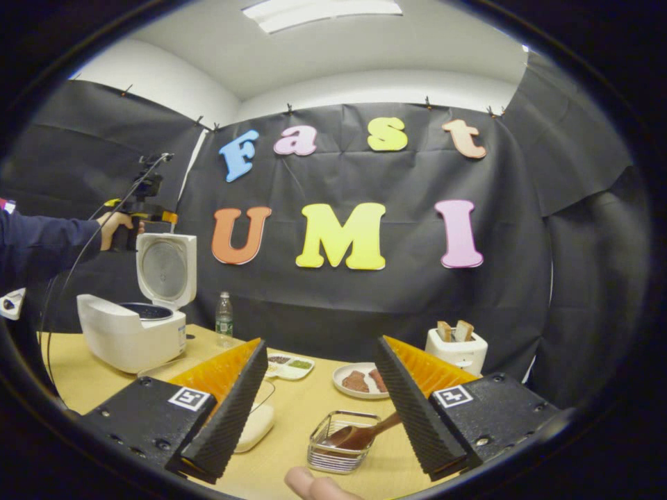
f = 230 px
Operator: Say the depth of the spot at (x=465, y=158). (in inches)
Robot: around 31.6 inches
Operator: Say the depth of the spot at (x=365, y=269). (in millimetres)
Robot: around 826 millimetres
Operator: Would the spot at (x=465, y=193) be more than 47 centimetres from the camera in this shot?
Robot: yes
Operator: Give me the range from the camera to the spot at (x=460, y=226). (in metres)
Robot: around 0.750 metres
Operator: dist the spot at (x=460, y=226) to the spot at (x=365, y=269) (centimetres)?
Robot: around 41.8 centimetres
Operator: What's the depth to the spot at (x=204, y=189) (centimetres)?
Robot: around 102.9 centimetres
